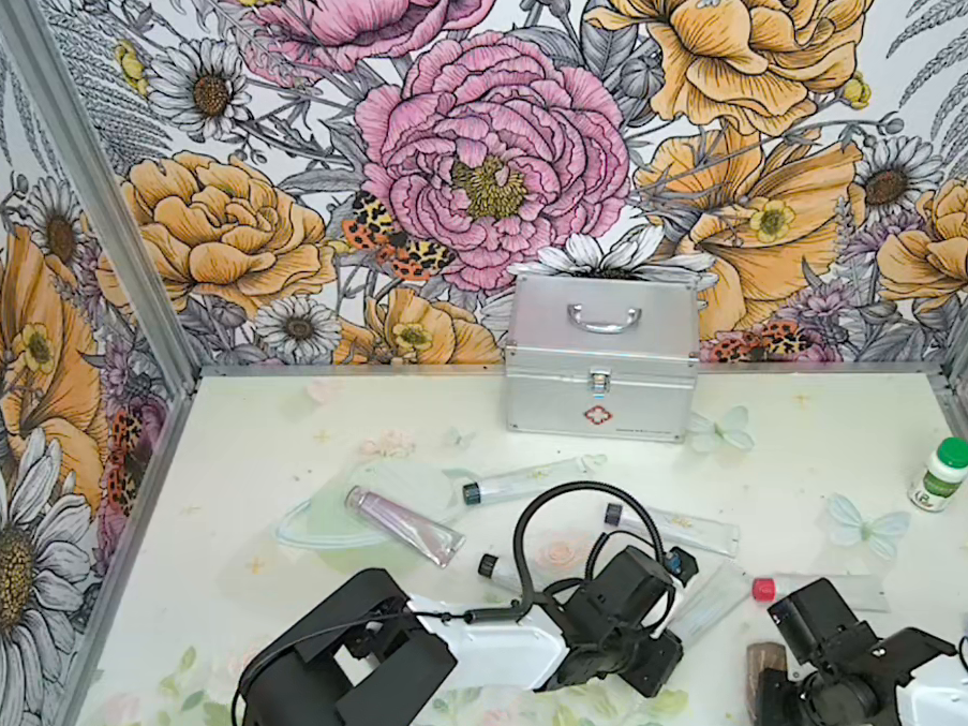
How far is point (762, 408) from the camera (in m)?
1.201
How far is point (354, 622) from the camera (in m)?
0.535
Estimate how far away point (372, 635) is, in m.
0.564
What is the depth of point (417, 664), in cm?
51.0
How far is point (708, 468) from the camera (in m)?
1.128
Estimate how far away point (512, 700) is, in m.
0.914
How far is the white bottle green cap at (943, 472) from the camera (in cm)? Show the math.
Edges: (920, 509), (966, 436)
Actual span ≈ 10.8 cm
Span in pixels = √((966 − 920)² + (509 − 436)²) = 86 px
Focal length ≈ 810 px
Depth = focal length × actual span ÷ span in pixels = 810 × 10.8 ÷ 86 = 101.7 cm
